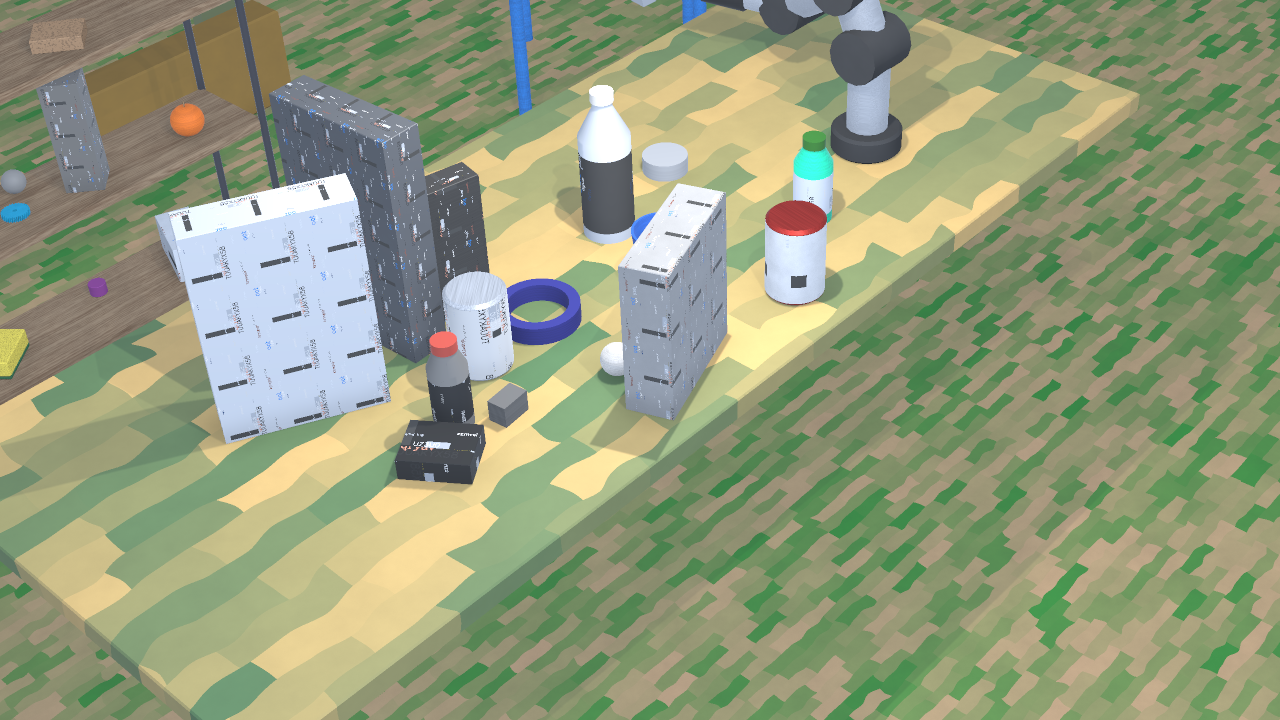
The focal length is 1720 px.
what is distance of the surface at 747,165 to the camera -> 2.36 m
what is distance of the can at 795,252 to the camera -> 2.06 m
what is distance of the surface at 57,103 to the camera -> 2.94 m
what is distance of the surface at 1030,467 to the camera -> 2.81 m
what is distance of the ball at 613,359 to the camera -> 1.99 m
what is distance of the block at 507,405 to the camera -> 1.94 m
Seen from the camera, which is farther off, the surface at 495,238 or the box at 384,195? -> the surface at 495,238
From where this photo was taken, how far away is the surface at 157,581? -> 1.78 m
